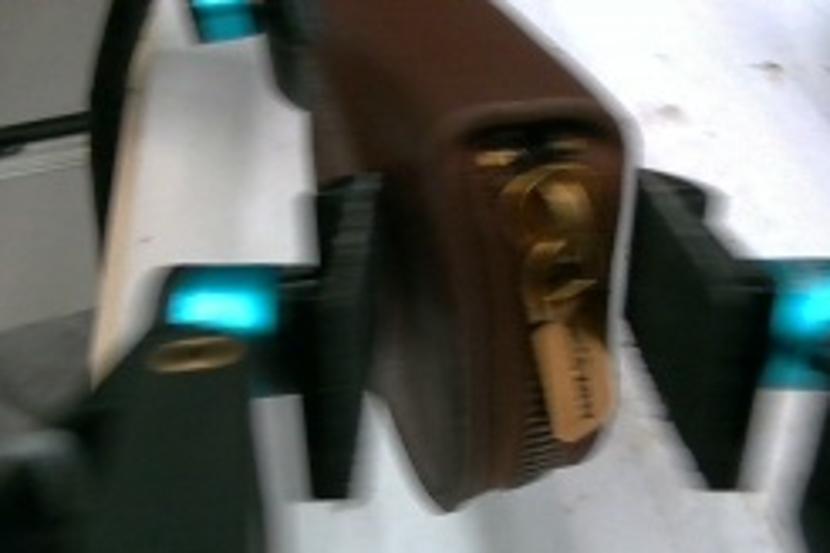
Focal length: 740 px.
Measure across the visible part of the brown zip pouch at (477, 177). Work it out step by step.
Actual size ≈ 3.3 cm
Opposite edges: (384, 201), (619, 141)
Size in pixels = sqrt((619 - 384)^2 + (201 - 141)^2) = 243 px
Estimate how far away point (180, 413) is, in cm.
6.3
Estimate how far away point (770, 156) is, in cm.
25.8
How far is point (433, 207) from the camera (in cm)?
9.3
